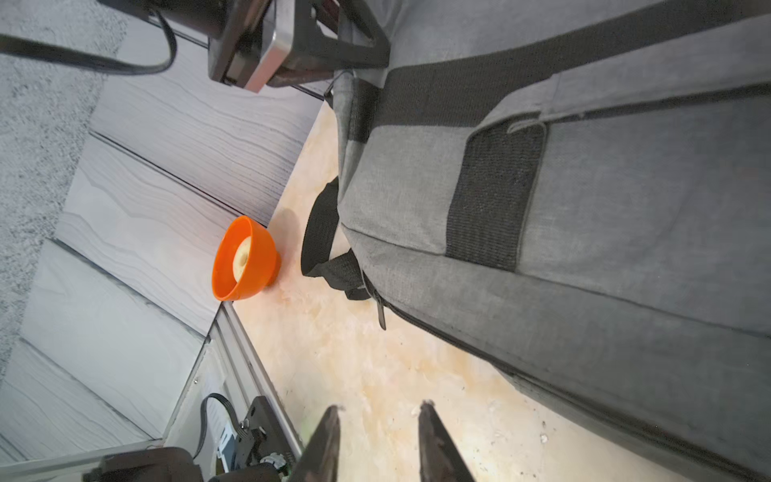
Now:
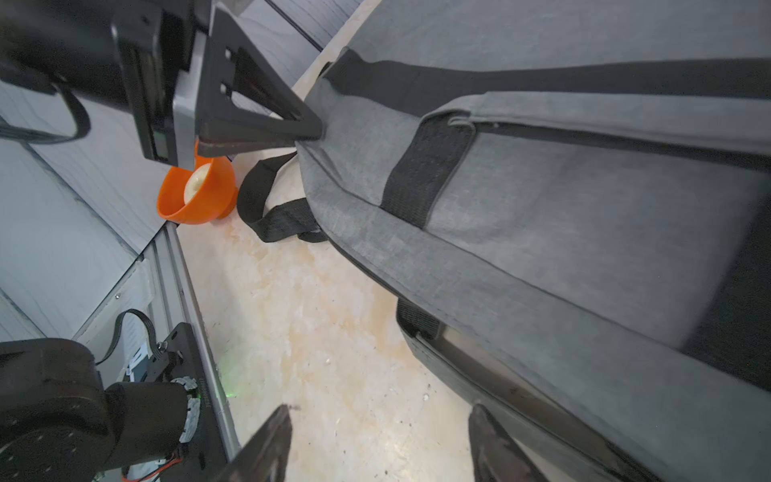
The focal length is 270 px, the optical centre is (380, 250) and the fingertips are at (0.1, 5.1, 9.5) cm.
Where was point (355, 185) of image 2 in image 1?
[408, 235]
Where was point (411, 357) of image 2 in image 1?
[511, 392]
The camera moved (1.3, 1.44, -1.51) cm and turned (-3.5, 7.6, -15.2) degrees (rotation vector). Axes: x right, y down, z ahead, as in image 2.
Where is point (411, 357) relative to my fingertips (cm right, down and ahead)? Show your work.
In image 1: (511, 392)
Lens distortion: small
Without the rotation = (511, 392) rotated by (3.5, -7.6, 15.2) degrees = (431, 389)
Disparity in y = 389 − 357 = 32 px
Pixels from centre = 389 − 250 = 139 px
Depth = (focal length × move down − pixels from centre × move ahead) ÷ disparity = (270 × 1.44 − 139 × (-1.51)) ÷ 32 = (388.8 − (-209.89)) ÷ 32 = 598.69 ÷ 32 = 18.7 cm
Right of the camera ≈ 2.1 cm
Down from the camera ≈ 6.9 cm
Offset = (right, down, depth) − fingertips = (2.1, 6.9, 18.7) − (0.1, 5.1, 9.5) = (2.0, 1.8, 9.2) cm
Between the fingers? no
